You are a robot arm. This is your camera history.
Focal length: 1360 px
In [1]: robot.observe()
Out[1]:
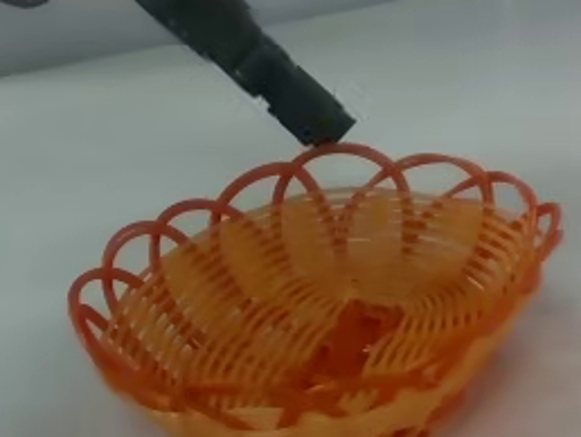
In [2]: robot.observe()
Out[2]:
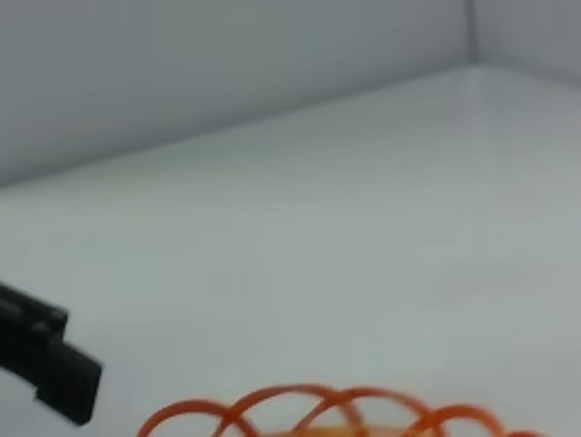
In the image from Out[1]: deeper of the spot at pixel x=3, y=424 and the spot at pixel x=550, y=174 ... The spot at pixel x=550, y=174
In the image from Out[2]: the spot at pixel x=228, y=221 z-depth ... 691 millimeters
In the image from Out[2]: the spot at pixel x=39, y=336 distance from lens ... 398 millimeters
